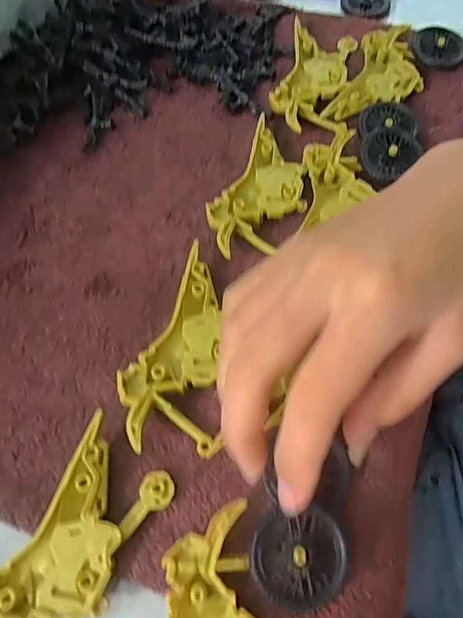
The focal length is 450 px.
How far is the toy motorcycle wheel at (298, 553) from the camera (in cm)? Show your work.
Endpoints: (310, 505), (310, 612)
Real span ~ 4.1 cm
Apparent span = 612 - 505 = 107 px
Depth = focal length * real span / apparent span = 450 * 4.1 / 107 = 17.2 cm
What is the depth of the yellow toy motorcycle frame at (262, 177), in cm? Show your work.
Endpoints: (262, 113), (228, 259)
Real span ~ 8.8 cm
Apparent span = sqrt((262 - 228)**2 + (259 - 113)**2) = 150 px
Depth = focal length * real span / apparent span = 450 * 8.8 / 150 = 26.4 cm
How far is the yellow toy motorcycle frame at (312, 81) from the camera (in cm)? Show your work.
Endpoints: (296, 16), (299, 133)
Real span ~ 7.9 cm
Apparent span = sqrt((299 - 296)**2 + (133 - 16)**2) = 117 px
Depth = focal length * real span / apparent span = 450 * 7.9 / 117 = 30.4 cm
